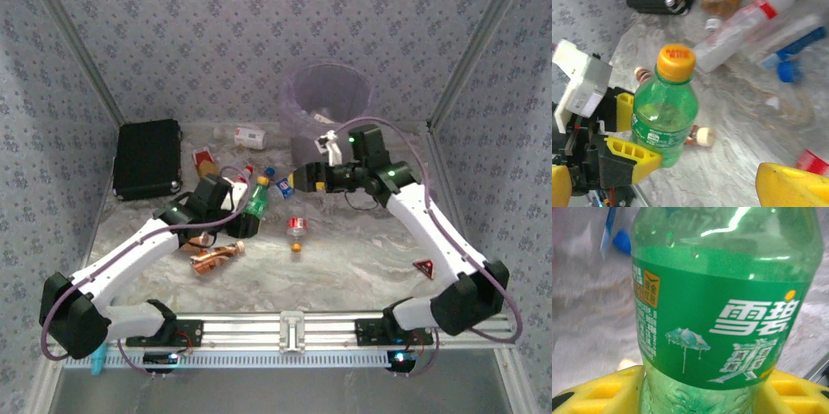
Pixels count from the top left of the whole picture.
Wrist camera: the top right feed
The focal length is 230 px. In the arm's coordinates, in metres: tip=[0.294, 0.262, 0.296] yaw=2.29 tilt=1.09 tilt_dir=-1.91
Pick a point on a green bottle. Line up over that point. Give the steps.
Green bottle: pixel (665, 116)
Going straight down, the gripper lands at: (821, 185)
Error right in the image ≈ -0.060 m
Error up in the image ≈ 0.057 m
Image right, in the arm's axes = (cos(yaw), sin(yaw)) = (cos(2.29), sin(2.29)) = (-0.659, 0.752)
Image up, in the arm's axes = (-sin(yaw), cos(yaw)) = (-0.752, -0.659)
Move = error right × image right + error up × image up = -0.060 × (-0.659, 0.752) + 0.057 × (-0.752, -0.659) = (-0.003, -0.083) m
Goal = tip + move = (0.294, 0.262) + (-0.003, -0.083) = (0.291, 0.179) m
Length of the move = √((-0.003)² + (-0.083)²) = 0.083 m
Already lined up (within 0.02 m)? 0.083 ≥ 0.02, so no
